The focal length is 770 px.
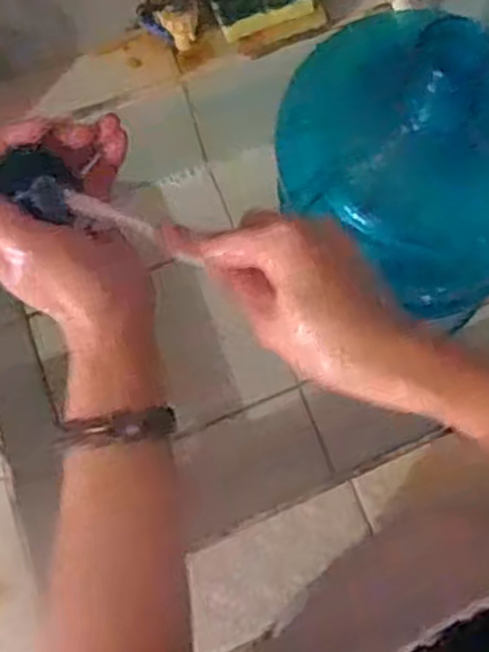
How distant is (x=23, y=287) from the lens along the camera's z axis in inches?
15.66

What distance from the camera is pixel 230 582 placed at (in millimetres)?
699

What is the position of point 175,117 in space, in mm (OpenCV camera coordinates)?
(-77, -234, 846)

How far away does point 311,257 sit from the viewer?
370 millimetres

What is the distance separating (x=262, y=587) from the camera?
27.56 inches

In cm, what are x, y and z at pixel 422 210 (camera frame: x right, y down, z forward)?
(14.2, -9.2, 59.8)

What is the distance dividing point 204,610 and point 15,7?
1.844 feet

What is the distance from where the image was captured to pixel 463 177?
59.4 centimetres

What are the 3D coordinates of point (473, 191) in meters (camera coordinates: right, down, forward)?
(0.186, -0.109, 0.600)

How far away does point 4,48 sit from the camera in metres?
0.76

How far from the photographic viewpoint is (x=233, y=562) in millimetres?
703

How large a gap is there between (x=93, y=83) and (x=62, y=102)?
0.04 metres

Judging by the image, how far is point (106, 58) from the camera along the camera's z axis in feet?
2.57

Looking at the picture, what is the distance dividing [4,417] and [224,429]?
0.24 metres

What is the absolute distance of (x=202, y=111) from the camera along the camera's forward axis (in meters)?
0.85

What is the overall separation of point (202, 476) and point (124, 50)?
46.3 cm
